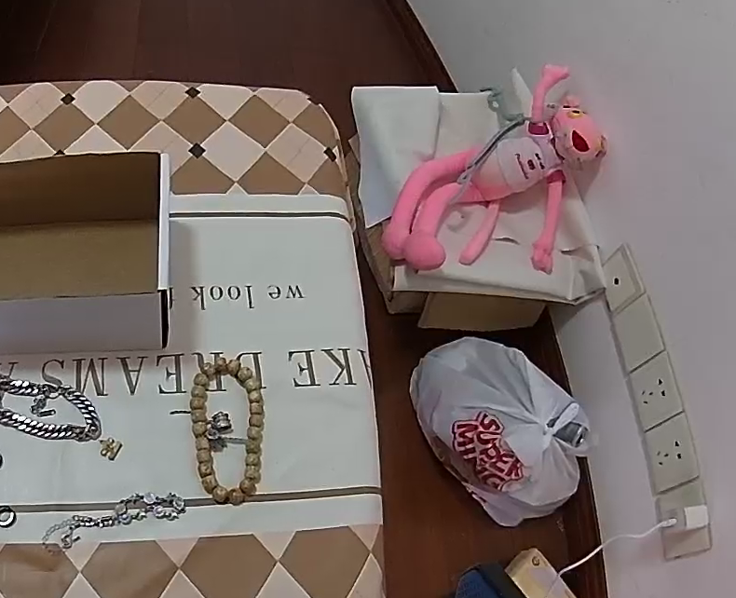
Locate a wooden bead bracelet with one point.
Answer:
[226, 431]

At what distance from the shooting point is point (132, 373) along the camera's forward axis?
354mm

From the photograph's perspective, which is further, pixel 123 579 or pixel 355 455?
pixel 355 455

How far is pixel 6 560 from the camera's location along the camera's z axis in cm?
26.3

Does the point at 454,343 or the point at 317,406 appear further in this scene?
the point at 454,343

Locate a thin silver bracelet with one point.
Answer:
(117, 514)

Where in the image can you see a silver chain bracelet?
[44,410]

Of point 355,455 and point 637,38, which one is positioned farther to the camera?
point 637,38

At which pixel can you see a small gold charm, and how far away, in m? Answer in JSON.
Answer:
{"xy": [110, 450], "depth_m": 0.322}

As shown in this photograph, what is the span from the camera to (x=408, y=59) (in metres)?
1.526

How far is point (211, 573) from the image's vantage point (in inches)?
11.92

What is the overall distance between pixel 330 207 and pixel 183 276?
0.468 feet

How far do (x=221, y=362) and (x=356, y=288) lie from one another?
0.127 metres

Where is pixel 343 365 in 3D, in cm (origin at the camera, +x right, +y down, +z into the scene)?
(-1.7, 4.7, 40.5)

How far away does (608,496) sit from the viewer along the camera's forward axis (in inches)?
31.98

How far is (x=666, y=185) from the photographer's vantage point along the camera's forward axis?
0.731 metres

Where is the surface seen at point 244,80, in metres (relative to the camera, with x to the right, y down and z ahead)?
(-0.261, -0.524, 1.276)

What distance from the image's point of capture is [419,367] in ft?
2.984

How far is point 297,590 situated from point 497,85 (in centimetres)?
109.7

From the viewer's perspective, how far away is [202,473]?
0.332 meters

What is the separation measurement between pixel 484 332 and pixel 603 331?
0.696 ft

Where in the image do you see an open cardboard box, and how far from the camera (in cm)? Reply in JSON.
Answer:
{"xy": [34, 253], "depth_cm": 37.8}

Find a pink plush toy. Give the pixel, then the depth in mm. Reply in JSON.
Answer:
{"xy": [499, 178], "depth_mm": 910}
